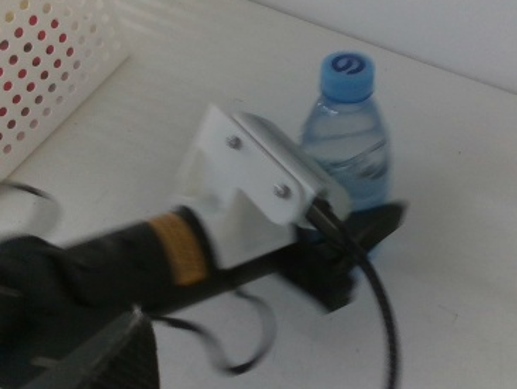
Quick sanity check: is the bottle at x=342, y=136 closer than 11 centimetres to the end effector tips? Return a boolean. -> False
